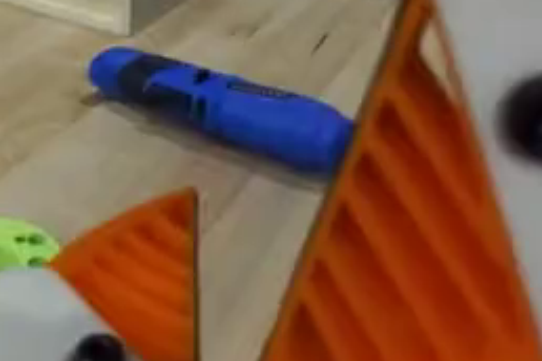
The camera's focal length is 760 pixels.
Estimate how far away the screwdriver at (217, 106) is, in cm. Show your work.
True span ≈ 4.5 cm
Edge pixels: (206, 135), (230, 75)
Apparent span = √((230 − 206)² + (135 − 75)²) = 65 px
Depth = focal length × true span / apparent span = 760 × 4.5 / 65 = 52.6 cm
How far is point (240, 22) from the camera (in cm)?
72.4
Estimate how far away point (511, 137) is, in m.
0.098
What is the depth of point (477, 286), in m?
0.115
